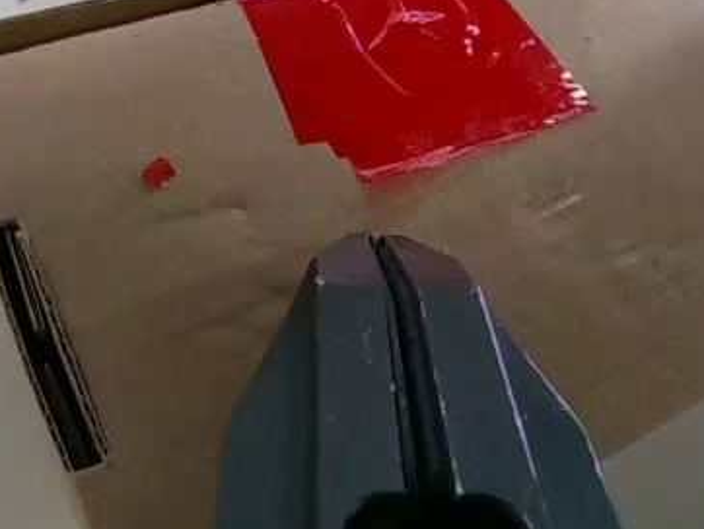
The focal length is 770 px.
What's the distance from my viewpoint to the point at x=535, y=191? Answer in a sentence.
The point at x=535, y=191 is at a depth of 118 millimeters.
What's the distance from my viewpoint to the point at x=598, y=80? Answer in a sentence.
The point at x=598, y=80 is at a depth of 131 millimeters.
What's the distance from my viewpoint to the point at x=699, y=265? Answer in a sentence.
The point at x=699, y=265 is at a depth of 117 millimeters.
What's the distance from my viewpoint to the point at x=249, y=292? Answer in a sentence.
The point at x=249, y=292 is at a depth of 103 millimeters.
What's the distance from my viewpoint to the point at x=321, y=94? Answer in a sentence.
The point at x=321, y=94 is at a depth of 119 millimeters.
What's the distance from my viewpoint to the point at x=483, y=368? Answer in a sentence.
The point at x=483, y=368 is at a depth of 68 millimeters.
